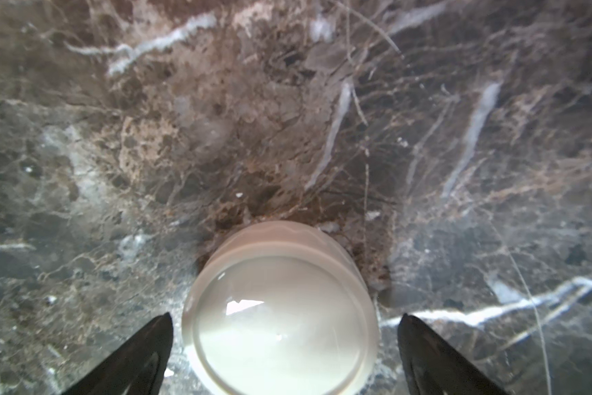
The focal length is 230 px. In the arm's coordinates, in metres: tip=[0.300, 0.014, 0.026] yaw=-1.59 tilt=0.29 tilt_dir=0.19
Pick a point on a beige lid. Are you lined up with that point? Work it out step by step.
Beige lid: at (278, 339)
Spot straight below the gripper: (284, 326)
Gap right in the image ≈ -0.002 m
Gap up in the image ≈ -0.002 m
Image right, in the arm's axes = (cos(yaw), sin(yaw)) = (cos(-1.59), sin(-1.59)) = (-0.019, -1.000)
Image up, in the arm's axes = (-sin(yaw), cos(yaw)) = (1.000, -0.019)
Move = gap right · image right + gap up · image up = -0.002 · (-0.019, -1.000) + (-0.002) · (1.000, -0.019) = (-0.002, 0.002) m
Goal = tip + move = (0.300, 0.014) + (-0.002, 0.002) = (0.298, 0.016) m
Length of the move = √((-0.002)² + 0.002²) = 0.003 m
Lined up (within 0.02 m)? 0.003 < 0.02, so yes
